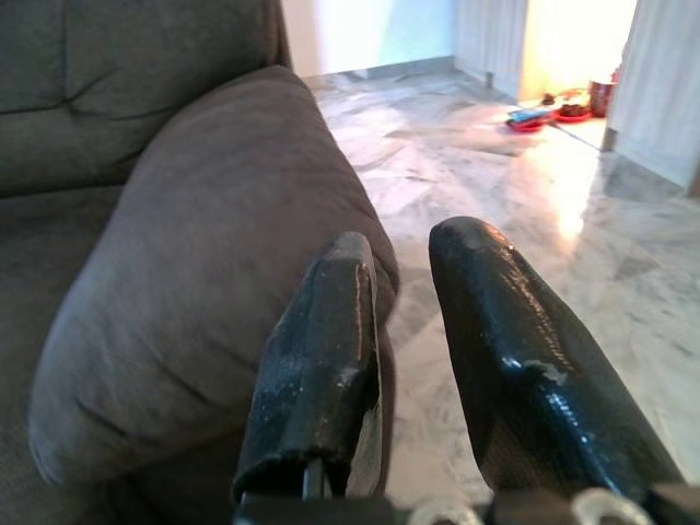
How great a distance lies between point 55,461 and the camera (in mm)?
267

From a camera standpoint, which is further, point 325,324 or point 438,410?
point 438,410

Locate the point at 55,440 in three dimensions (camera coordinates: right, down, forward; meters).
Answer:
(-0.176, 0.114, 0.264)

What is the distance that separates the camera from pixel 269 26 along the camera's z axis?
0.751m

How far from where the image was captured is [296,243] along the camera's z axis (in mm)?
274

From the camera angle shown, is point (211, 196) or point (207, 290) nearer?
point (207, 290)

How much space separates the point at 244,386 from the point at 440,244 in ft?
0.645

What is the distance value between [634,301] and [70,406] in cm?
107.3

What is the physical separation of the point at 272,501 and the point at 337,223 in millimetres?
251

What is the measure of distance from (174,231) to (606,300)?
98.5cm

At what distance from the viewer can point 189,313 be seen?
0.821 ft

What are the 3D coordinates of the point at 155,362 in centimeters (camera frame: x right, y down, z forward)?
(-10.8, 6.2, 24.7)

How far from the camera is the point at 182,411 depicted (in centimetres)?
24.9

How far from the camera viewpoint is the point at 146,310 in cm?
25.9

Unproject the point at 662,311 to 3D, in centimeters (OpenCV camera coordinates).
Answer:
(68.0, 12.8, 93.5)

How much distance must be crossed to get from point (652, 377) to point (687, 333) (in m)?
0.154

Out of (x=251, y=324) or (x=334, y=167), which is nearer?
(x=251, y=324)

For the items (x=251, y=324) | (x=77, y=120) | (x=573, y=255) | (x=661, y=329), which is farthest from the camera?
(x=573, y=255)

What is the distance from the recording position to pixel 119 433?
255mm

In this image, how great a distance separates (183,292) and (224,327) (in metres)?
0.035

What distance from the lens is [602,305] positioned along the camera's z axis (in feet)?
3.178

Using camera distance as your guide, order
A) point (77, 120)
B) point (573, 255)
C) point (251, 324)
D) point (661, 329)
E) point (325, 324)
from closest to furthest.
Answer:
point (325, 324), point (251, 324), point (77, 120), point (661, 329), point (573, 255)

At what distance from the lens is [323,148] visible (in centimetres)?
42.7
